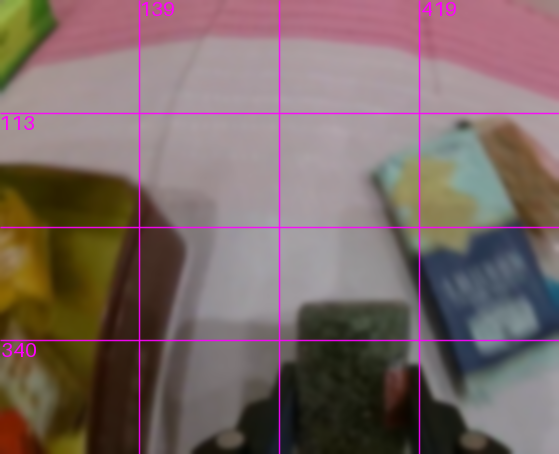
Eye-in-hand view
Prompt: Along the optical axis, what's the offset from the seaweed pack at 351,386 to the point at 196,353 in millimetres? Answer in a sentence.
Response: Subtracting the depth of the seaweed pack at 351,386 from that of the point at 196,353 gives 44 mm.

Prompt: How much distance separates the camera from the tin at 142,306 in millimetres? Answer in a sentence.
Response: The tin at 142,306 appears at a camera distance of 117 mm.

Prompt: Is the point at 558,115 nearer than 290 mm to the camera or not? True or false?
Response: True

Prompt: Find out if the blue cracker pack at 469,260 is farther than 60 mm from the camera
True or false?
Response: True

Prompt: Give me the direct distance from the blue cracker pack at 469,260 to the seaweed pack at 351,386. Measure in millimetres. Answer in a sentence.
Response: The straight-line distance between the blue cracker pack at 469,260 and the seaweed pack at 351,386 is 73 mm.

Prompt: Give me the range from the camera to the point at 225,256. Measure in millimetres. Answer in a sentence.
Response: The range from the camera to the point at 225,256 is 152 mm.

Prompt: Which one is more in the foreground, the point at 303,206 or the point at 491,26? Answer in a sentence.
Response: Depth-wise, of the point at 303,206 and the point at 491,26, the nearer is the point at 303,206.

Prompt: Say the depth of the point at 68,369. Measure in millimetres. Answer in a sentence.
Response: From where the picture was taken, the point at 68,369 is about 136 mm away.

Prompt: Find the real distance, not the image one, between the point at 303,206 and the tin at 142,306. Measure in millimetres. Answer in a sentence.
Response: A straight line from the point at 303,206 to the tin at 142,306 would be 82 mm long.

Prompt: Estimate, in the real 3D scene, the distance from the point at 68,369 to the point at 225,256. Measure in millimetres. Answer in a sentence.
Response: In the real scene, the point at 68,369 and the point at 225,256 are separated by 95 mm, point to point.

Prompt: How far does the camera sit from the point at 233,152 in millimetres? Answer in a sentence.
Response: The distance from the camera to the point at 233,152 is 174 mm.

